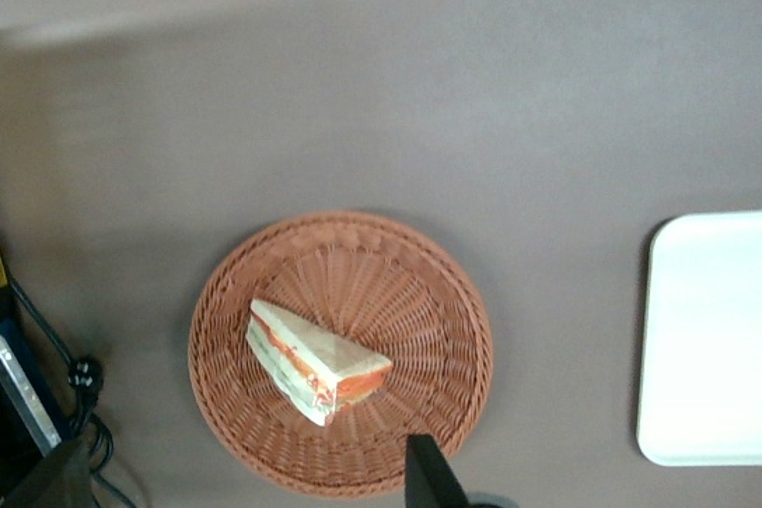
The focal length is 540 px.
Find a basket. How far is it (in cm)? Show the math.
Position in the image: (426, 302)
Edges: (188, 354), (492, 354)
Apparent size = 492 - 188 = 304 px
Real size ≈ 29.8 cm
Depth = focal length · real size / apparent size = 540 · 29.8 / 304 = 52.9 cm
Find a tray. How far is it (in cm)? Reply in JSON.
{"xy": [705, 343], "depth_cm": 54.6}
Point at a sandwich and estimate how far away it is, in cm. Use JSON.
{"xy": [315, 360], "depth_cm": 46.2}
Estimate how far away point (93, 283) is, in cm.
59.0
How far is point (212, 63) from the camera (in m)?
0.534
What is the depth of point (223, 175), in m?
0.556
